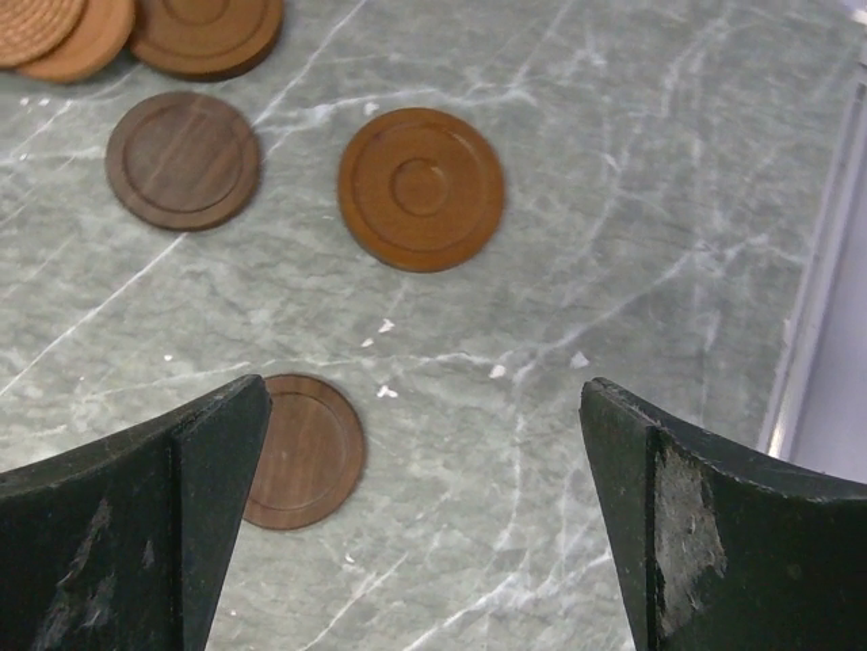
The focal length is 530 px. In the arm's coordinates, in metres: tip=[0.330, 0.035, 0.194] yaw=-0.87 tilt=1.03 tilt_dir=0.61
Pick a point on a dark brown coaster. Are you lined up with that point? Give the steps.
Dark brown coaster: pixel (182, 155)
Where the gripper would land if lowered straight down: (391, 389)
Gap right in the image: about -0.133 m
Gap up in the image: about 0.142 m
Image right, in the arm's axes = (cos(yaw), sin(yaw)) = (cos(-0.87), sin(-0.87)) = (0.645, -0.764)
Image up, in the arm's axes = (-sin(yaw), cos(yaw)) = (0.764, 0.645)
Move = gap right * image right + gap up * image up = -0.133 * (0.645, -0.764) + 0.142 * (0.764, 0.645) = (0.023, 0.193) m
New position = tip + move = (0.330, 0.035) + (0.023, 0.193) = (0.353, 0.228) m
Length of the move = sqrt(0.023^2 + 0.193^2) = 0.194 m
Lined up (within 0.02 m)? 0.194 >= 0.02, so no
